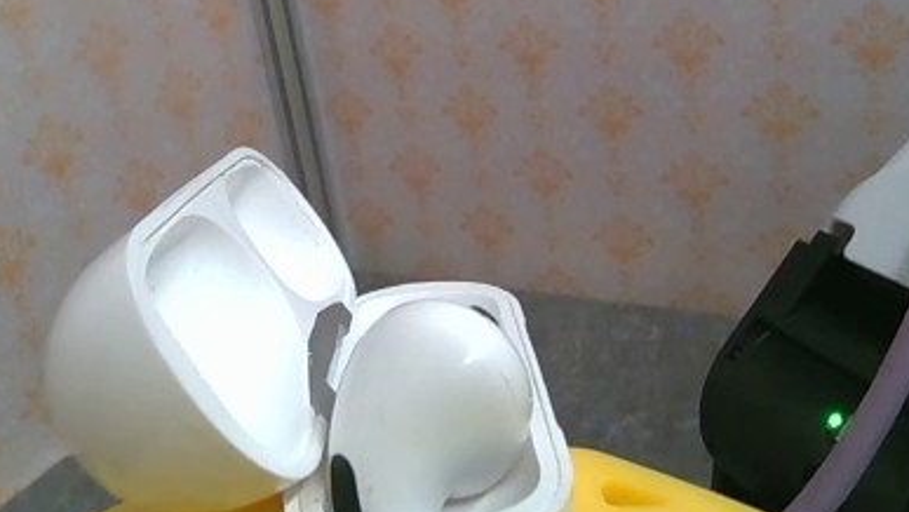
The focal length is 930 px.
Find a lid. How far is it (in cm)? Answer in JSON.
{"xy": [200, 332], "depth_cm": 6.5}
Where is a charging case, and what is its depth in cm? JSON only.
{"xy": [238, 268], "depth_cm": 7.7}
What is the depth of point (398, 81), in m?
0.92
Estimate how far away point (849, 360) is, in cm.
22.1
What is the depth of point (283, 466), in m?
0.06
